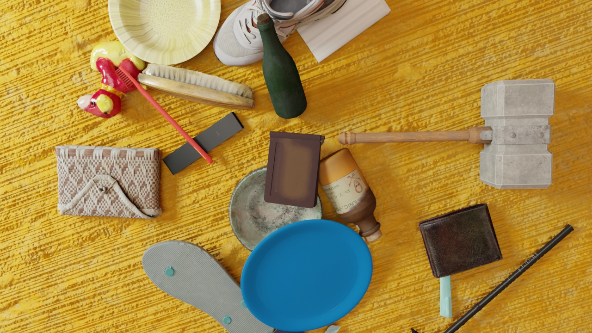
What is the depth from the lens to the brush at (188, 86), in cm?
70.1
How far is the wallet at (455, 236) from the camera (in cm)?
71.1
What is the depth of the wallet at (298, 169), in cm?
67.5
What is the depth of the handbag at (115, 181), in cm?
73.6
